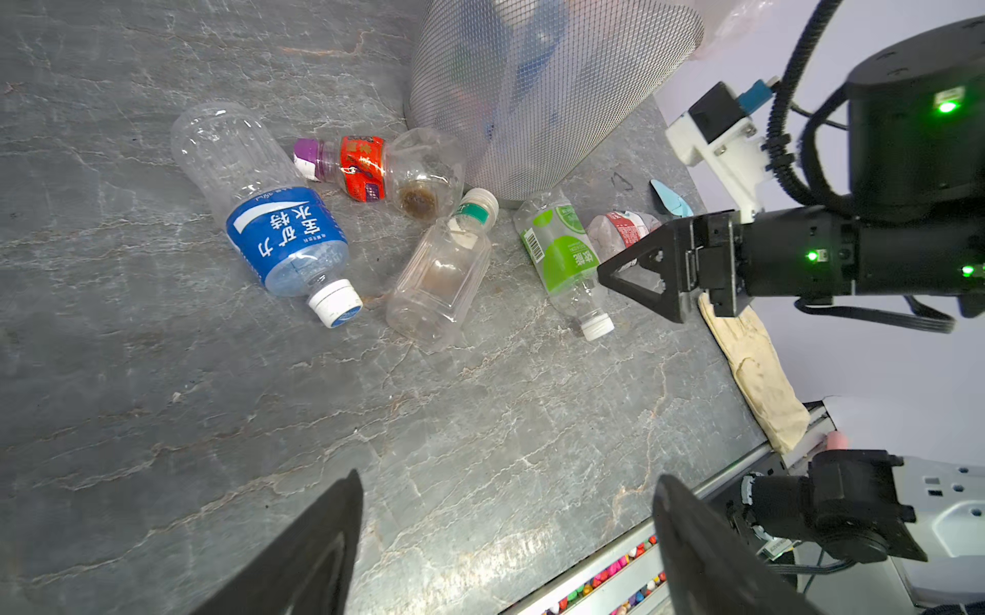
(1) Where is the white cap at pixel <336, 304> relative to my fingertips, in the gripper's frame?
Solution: The gripper should go 11.3 centimeters left, 2.4 centimeters down and 16.2 centimeters forward.
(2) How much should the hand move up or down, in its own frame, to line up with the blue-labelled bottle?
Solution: That's 3.1 centimeters up, gripper frame.
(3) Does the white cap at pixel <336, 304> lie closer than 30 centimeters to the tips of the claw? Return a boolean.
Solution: True
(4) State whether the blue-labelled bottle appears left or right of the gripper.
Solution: Left, judging by the image.
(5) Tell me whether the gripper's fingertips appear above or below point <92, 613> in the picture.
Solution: In the picture, the gripper's fingertips are above point <92, 613>.
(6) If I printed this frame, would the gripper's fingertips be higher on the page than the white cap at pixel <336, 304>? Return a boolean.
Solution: False.
